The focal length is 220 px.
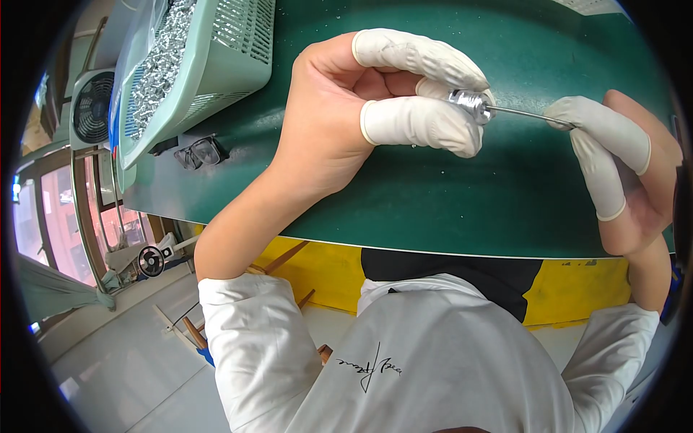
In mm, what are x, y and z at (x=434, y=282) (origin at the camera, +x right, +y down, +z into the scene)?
(164, 135, 416)

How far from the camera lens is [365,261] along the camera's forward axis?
1.666 ft

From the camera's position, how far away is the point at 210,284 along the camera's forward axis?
23.8cm

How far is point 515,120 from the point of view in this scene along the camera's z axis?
4.84 inches

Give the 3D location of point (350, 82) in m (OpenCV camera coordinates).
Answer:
(-0.002, -0.072, 0.103)

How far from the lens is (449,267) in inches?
16.20

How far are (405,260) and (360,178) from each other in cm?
29.3

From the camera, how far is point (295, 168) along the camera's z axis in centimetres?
11.7

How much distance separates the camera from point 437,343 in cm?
26.1

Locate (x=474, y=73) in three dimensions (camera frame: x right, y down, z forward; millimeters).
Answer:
(41, -49, 56)

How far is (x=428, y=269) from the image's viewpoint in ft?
1.397

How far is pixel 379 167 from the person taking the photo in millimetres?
177

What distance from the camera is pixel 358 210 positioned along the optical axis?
0.635 ft
